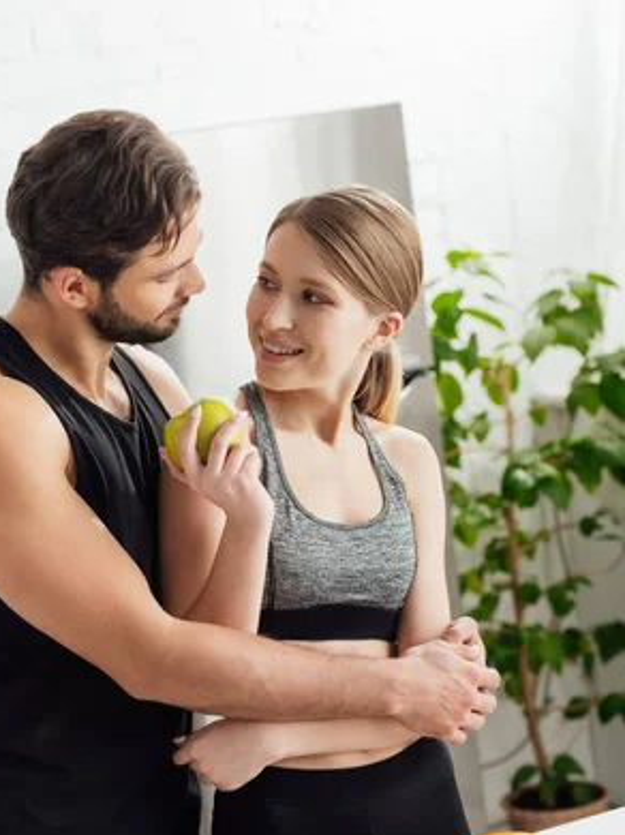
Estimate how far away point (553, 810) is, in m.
3.973
